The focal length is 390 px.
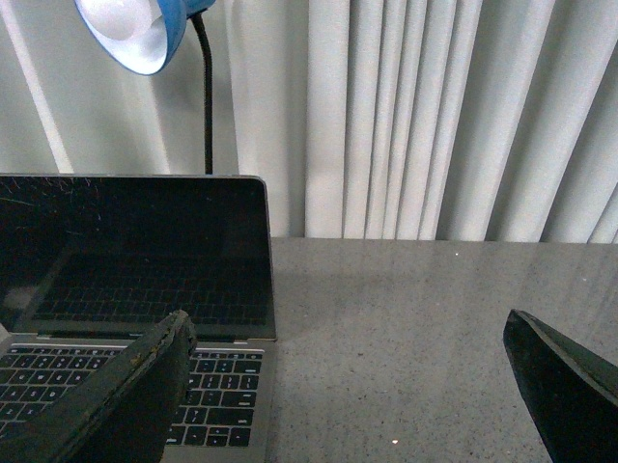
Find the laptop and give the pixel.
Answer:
(135,261)

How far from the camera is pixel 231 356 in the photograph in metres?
0.406

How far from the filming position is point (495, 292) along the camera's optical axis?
0.509 metres

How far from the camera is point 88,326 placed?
418 mm

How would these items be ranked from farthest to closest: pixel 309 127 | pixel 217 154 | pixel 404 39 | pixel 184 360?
pixel 217 154 > pixel 309 127 > pixel 404 39 > pixel 184 360

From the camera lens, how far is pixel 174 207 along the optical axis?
0.319 metres

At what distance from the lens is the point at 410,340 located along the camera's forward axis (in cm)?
43.5

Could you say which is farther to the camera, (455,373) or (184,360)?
(455,373)

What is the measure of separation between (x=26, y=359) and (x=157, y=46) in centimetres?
34.9

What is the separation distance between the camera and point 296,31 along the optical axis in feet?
1.608

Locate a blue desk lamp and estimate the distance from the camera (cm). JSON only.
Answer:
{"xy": [135, 29], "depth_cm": 34.5}

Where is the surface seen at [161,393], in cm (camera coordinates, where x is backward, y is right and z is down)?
(-8.3, -3.2, 3.4)

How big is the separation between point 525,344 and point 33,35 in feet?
1.991

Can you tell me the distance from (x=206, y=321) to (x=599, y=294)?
1.658 ft

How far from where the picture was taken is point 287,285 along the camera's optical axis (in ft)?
1.705

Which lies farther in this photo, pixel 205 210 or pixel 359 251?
pixel 359 251

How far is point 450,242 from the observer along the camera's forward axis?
24.29 inches

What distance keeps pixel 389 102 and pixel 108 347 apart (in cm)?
44.6

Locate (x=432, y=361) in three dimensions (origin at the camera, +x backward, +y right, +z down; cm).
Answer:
(-41.0, 13.1, 13.4)
